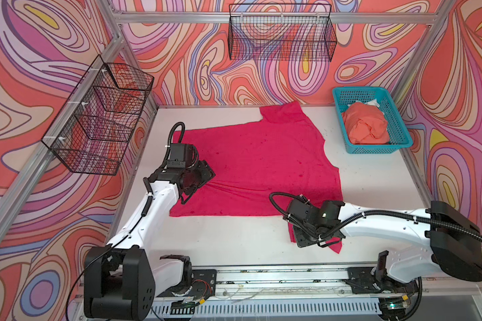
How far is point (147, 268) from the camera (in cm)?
42.2
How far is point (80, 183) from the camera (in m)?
0.767
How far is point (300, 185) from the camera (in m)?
0.955
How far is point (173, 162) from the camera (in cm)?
66.1
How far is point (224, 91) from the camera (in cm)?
122.3
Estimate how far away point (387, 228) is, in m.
0.487
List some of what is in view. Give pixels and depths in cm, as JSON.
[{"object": "white cloth in basket", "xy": [375, 104], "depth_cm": 120.1}]
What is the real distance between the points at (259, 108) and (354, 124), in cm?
45.9
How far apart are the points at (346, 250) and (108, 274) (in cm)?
68.1
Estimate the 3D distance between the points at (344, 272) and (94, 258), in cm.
69.2
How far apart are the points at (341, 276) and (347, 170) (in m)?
0.392
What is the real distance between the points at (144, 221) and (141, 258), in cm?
7.9
